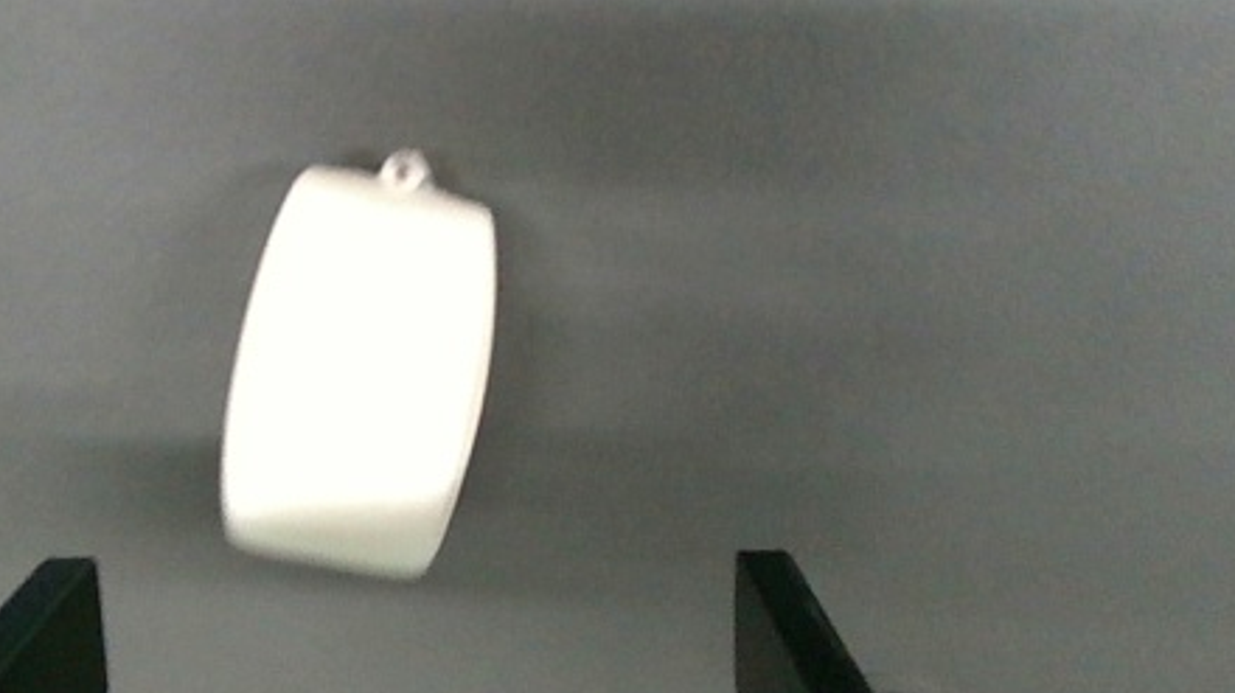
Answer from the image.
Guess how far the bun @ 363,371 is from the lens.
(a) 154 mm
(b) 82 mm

(a)

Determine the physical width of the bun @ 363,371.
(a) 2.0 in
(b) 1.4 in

(b)

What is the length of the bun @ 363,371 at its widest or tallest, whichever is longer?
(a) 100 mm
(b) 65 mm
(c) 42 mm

(b)

